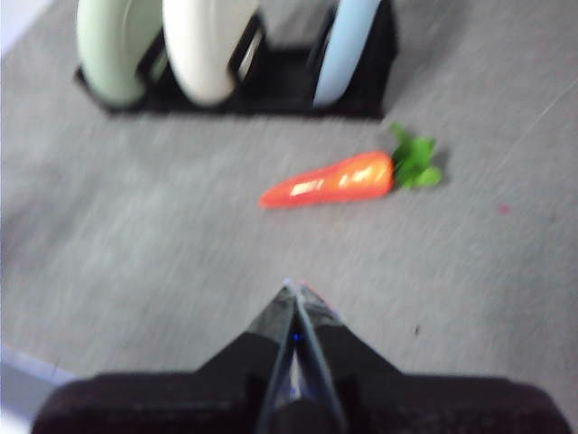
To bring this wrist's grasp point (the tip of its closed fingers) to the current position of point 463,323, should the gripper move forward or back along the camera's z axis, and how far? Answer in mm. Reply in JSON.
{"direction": "forward", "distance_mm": 187}

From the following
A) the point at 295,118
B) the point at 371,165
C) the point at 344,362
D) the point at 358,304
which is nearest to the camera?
the point at 344,362

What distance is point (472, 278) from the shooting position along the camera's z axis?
335 millimetres

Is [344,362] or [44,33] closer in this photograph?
[344,362]

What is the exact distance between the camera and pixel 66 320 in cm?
42.8

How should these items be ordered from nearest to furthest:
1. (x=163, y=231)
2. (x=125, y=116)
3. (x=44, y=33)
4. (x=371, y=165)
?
1. (x=371, y=165)
2. (x=163, y=231)
3. (x=125, y=116)
4. (x=44, y=33)

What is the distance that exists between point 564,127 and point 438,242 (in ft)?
0.538

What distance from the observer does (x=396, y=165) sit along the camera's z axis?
388 millimetres

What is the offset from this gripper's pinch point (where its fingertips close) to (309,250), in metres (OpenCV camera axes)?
(0.013, 0.007, 0.258)

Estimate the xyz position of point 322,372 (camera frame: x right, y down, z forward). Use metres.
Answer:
(0.005, 0.032, 0.082)

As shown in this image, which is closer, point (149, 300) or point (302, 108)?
point (149, 300)

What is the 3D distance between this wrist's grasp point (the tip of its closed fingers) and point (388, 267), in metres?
0.242

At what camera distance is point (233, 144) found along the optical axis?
0.494 metres

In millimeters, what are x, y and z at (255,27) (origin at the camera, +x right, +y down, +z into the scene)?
(-49, -225, 489)

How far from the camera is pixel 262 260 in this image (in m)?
0.400

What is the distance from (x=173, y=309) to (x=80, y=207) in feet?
0.701

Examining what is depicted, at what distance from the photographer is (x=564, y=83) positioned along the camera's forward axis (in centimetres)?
40.2

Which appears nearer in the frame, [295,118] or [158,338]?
[158,338]

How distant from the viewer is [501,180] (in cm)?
37.1

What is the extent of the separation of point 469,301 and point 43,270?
1.492ft

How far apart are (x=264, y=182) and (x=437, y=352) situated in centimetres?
24.4

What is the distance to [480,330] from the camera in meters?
0.314

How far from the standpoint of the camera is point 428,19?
0.507m

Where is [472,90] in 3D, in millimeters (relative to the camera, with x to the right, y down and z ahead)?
(186, -131, 431)

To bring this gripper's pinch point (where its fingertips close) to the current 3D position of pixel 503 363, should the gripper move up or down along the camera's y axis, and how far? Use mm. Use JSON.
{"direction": "down", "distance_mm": 82}

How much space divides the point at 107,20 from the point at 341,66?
25.4 cm

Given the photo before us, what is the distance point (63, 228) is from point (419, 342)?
431 millimetres
